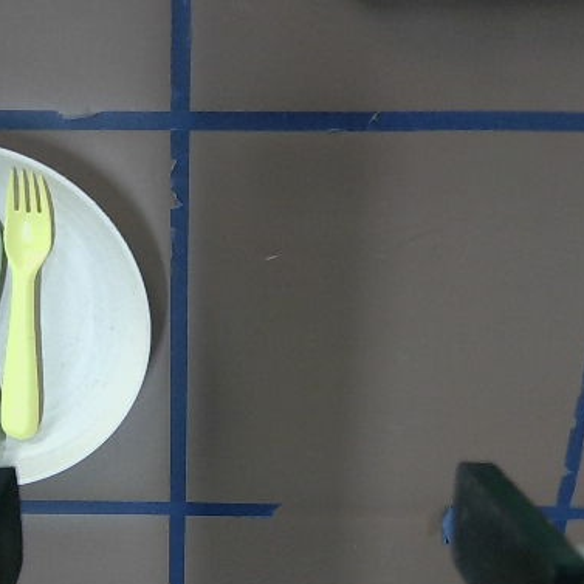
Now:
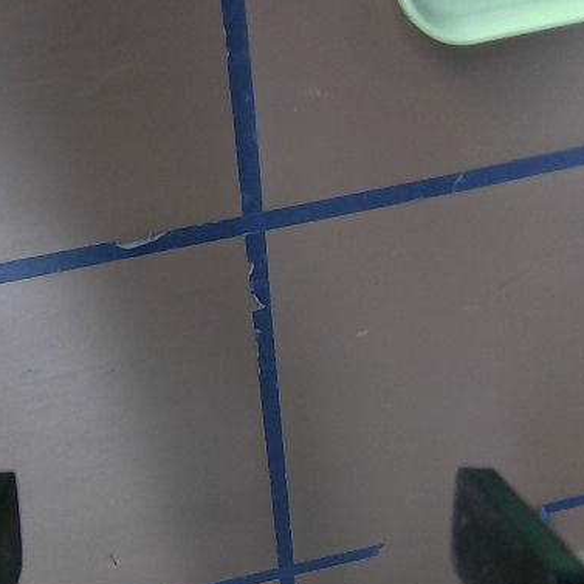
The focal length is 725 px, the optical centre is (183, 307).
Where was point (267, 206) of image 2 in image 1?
[193, 107]
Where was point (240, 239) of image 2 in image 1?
[167, 133]
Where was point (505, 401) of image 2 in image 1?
[414, 370]
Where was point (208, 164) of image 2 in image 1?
[145, 55]
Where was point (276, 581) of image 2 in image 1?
[166, 517]
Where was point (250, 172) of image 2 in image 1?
[181, 71]
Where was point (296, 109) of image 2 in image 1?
[228, 19]
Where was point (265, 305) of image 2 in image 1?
[183, 205]
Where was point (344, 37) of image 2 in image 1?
out of view
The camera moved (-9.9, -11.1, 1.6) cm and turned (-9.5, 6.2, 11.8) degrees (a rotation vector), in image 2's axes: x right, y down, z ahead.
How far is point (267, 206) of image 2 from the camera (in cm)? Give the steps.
Match in image 1: (193, 107)
Lens distortion: small
With the camera's turn undone = (193, 107) rotated by (9.5, -6.2, -11.8) degrees = (56, -20)
Parallax in y = -20 − 206 = -226 px
Pixels from centre = -20 − 307 = -327 px
Depth = (focal length × move down − pixels from centre × move ahead) ÷ parallax = (725 × (-11.1) − (-327) × 1.6) ÷ (-226) = (-8047.5 − (-523.2)) ÷ (-226) = -7524.3 ÷ (-226) = 33.3 cm
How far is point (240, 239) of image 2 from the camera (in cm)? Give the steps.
Match in image 1: (167, 133)
Lens distortion: small
With the camera's turn undone = (167, 133) rotated by (9.5, -6.2, -11.8) degrees = (35, 13)
Parallax in y = 13 − 239 = -226 px
Pixels from centre = 13 − 307 = -294 px
Depth = (focal length × move down − pixels from centre × move ahead) ÷ parallax = (725 × (-11.1) − (-294) × 1.6) ÷ (-226) = (-8047.5 − (-470.4)) ÷ (-226) = -7577.1 ÷ (-226) = 33.5 cm
